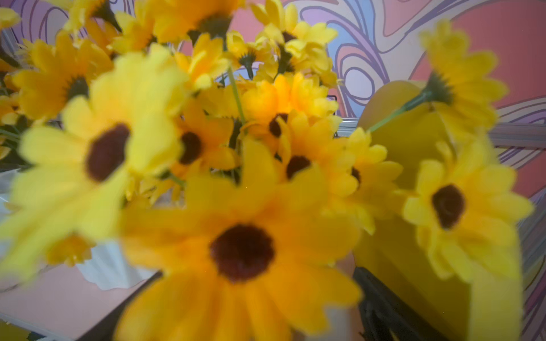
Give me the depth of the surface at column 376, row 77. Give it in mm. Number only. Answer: 362
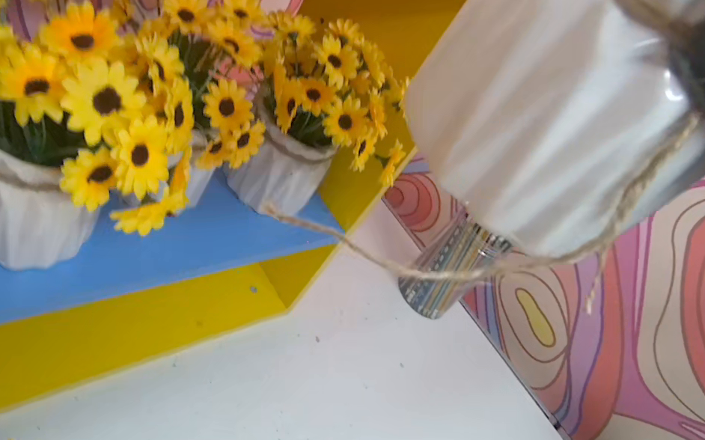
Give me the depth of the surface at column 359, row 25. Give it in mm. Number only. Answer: 485
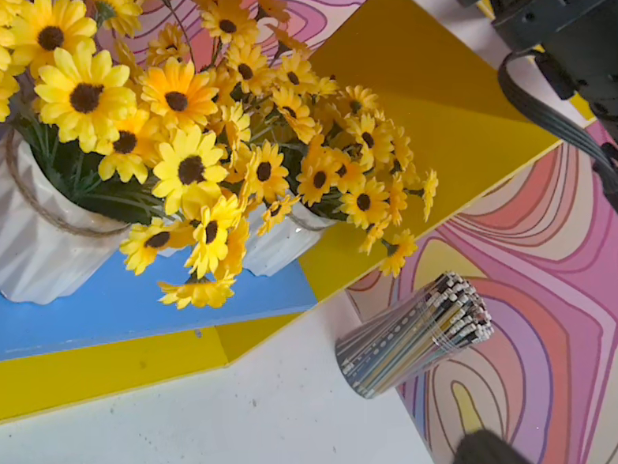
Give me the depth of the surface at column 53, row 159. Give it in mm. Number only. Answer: 251
